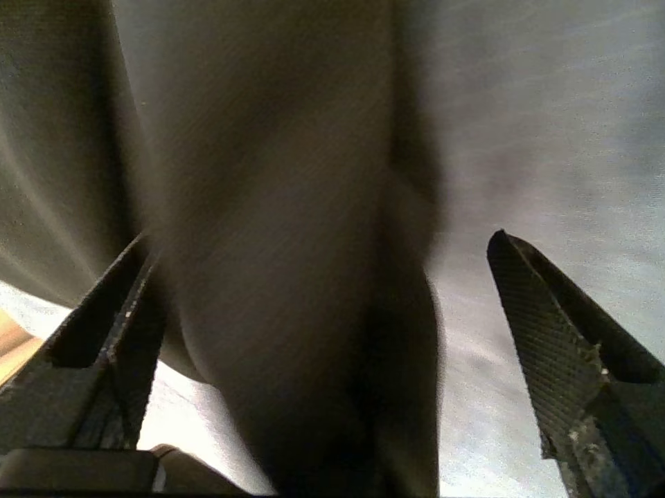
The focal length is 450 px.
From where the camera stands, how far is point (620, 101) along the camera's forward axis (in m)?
0.10

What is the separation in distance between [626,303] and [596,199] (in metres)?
0.03

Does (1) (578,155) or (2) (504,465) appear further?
(2) (504,465)

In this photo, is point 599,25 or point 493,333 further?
point 493,333

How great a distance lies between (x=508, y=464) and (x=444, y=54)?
14.0cm

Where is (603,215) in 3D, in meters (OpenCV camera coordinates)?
(0.068, -0.008, 0.117)

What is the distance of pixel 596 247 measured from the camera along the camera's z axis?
0.397 feet

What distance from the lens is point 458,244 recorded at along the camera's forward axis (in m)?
0.14

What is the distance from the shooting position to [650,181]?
0.11 meters

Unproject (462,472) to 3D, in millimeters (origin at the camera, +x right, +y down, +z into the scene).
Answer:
(51, 89, 180)

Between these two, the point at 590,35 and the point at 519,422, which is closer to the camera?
the point at 590,35

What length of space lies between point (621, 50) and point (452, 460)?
15.1 cm

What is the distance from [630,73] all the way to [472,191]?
0.04 metres

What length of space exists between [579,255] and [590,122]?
0.04m

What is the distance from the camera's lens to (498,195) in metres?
0.13

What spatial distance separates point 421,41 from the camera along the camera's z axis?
0.12m

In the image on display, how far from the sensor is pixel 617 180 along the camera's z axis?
0.368 feet

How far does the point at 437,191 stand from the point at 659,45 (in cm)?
6.0

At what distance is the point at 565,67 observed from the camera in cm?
10.7

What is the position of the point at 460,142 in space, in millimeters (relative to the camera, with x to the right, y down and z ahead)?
(35, -30, 127)

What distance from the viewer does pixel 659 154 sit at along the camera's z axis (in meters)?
0.11
